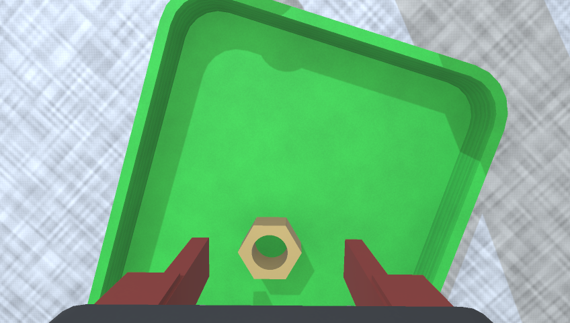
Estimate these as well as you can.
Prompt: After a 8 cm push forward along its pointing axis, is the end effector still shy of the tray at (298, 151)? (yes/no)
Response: No

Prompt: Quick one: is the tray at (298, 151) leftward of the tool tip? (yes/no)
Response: No

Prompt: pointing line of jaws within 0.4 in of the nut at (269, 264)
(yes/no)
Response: No

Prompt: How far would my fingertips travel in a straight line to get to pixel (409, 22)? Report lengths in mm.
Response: 153 mm

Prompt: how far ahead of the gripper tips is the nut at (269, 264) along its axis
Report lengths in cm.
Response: 3.5 cm

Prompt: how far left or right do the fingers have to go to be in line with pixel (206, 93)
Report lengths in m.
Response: 0.043 m left

